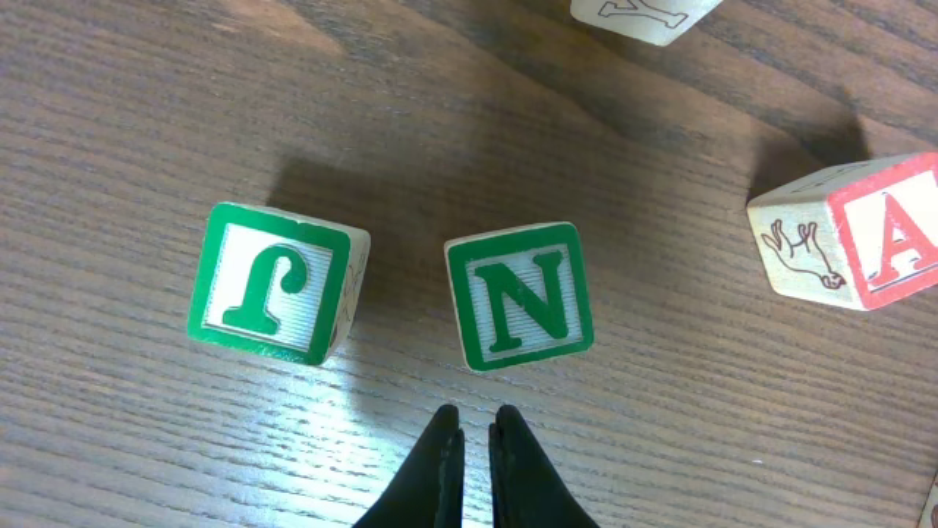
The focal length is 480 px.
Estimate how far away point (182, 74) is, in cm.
12.5
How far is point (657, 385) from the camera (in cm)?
14.0
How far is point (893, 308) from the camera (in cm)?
14.3
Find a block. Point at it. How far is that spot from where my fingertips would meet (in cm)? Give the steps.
Where the fingertips would meet: at (467, 433), depth ≈ 9.5 cm
Block: at (285, 258), depth ≈ 9.9 cm
Ahead = object depth − fingertip depth = 9.9 − 9.5 = 0.4 cm
Right of the fingertips ≈ -3.8 cm
Down from the fingertips ≈ -3.5 cm
Straight-line distance = √(ahead² + right² + down²) = √(0.4² + (-3.8)² + (-3.5)²) = 5.2 cm
